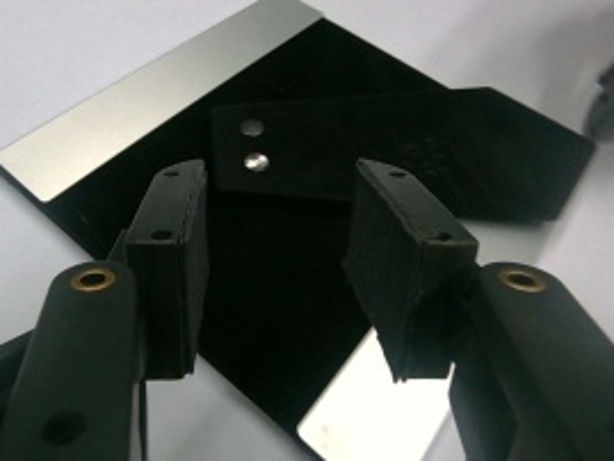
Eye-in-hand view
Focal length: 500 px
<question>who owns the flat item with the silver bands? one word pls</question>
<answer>Unknown</answer>
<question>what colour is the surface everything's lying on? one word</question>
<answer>White</answer>
<question>distance from camera to the spot at (106,122) in inches? Roughly is fine.</question>
<answer>7</answer>
<question>Identify whichever of pixel (327,441) and pixel (311,108) lies farther from the camera.</question>
<answer>pixel (311,108)</answer>
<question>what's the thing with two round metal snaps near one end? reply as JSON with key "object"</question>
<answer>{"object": "flat black case or strap-like piece with two snap studs"}</answer>
<question>What's the range from the camera to pixel (462,128) in inches? Roughly is fine.</question>
<answer>8</answer>
<question>nearer the camera? pixel (375,341) or pixel (366,94)</question>
<answer>pixel (375,341)</answer>
